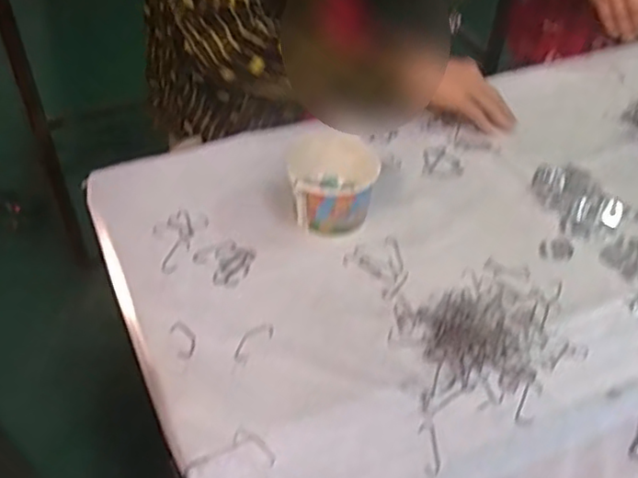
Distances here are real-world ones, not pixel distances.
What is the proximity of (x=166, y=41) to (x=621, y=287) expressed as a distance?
693 mm

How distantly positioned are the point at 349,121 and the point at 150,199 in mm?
256

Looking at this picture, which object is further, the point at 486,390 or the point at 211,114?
the point at 211,114

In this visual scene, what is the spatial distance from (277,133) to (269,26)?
128 mm

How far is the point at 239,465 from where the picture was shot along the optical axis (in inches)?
20.23

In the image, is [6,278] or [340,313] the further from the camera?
[6,278]

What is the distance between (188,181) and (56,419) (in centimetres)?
78.3

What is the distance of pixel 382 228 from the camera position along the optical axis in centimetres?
70.5

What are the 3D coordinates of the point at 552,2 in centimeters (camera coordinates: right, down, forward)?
(41.3, -41.8, 115.9)

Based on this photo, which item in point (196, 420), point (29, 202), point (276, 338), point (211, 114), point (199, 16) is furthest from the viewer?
point (29, 202)

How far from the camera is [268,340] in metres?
0.60

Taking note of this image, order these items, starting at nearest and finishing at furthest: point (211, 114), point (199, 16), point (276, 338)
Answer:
point (276, 338), point (199, 16), point (211, 114)

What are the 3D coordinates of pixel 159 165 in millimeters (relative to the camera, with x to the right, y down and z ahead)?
(-187, -85, 768)

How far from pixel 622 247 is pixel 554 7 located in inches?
24.72

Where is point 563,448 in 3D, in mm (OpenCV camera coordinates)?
(202, 173, 543)

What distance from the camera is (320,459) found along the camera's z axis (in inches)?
20.58

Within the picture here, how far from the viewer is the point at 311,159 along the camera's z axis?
0.72 metres

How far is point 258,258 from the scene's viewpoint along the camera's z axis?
666mm

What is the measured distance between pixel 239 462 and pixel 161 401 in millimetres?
91

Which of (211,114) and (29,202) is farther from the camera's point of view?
(29,202)

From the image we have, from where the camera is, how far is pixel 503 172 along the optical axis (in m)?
0.78

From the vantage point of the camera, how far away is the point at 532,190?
761 millimetres

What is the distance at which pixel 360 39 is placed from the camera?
91.9cm
